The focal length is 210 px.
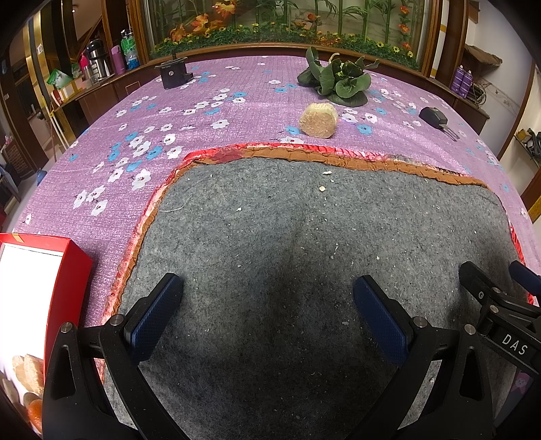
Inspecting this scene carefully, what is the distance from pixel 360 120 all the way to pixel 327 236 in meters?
0.195

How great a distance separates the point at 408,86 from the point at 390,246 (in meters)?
0.558

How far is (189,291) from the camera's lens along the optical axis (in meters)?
0.108

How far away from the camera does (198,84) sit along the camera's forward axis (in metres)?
0.338

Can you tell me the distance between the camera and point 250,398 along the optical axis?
2.93 inches

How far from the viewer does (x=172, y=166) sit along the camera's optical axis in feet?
0.588

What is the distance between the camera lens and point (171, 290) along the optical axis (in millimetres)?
95

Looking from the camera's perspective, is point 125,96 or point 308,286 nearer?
point 308,286

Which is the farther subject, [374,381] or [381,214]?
[381,214]

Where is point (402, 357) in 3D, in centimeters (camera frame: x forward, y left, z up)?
(5.2, -4.9, -5.0)

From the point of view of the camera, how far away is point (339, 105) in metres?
0.262

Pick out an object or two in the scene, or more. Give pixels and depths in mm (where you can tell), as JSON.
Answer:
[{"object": "grey felt mat", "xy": [271, 271], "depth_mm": 117}, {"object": "red box", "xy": [64, 284]}]

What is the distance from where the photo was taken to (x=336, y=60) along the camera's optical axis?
23.4 cm

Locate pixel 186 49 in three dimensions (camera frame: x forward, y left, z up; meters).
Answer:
(0.874, 0.495, 1.040)

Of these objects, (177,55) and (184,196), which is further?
(177,55)

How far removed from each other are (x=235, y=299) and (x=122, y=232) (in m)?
0.109

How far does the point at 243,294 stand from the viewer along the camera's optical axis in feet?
0.356

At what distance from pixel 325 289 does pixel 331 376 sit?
50 millimetres
